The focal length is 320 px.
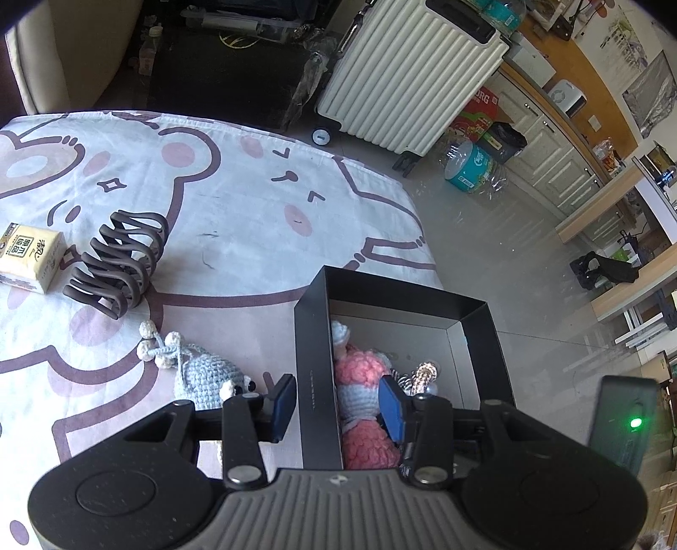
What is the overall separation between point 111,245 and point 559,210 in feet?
7.533

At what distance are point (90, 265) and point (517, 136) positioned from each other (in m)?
1.418

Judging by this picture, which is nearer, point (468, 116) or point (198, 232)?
point (198, 232)

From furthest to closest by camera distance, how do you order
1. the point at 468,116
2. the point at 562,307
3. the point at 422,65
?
the point at 562,307 > the point at 468,116 > the point at 422,65

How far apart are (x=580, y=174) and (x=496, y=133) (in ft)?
3.111

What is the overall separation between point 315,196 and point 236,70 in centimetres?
43.6

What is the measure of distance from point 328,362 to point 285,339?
3.03 inches

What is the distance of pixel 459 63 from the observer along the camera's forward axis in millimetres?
558

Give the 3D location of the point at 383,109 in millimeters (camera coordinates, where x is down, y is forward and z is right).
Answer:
(-519, 692, 117)

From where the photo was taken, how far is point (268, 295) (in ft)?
0.939

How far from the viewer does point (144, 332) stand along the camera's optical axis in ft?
0.685

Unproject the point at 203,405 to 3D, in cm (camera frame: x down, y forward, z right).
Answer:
(5.9, 17.8, -8.4)

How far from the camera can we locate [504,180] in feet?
3.151

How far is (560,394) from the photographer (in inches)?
30.52

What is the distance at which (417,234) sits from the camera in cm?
44.7

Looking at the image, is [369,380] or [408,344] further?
[408,344]

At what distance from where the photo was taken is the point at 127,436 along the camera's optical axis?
67mm

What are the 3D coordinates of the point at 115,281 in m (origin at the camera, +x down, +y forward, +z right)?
(-0.021, 0.190, -0.164)

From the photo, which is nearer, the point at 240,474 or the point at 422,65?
the point at 240,474

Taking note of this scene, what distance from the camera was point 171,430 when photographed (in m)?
0.074

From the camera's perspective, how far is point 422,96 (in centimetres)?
65.4

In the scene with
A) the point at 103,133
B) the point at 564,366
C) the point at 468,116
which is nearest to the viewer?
the point at 103,133

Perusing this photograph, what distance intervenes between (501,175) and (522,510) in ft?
3.829
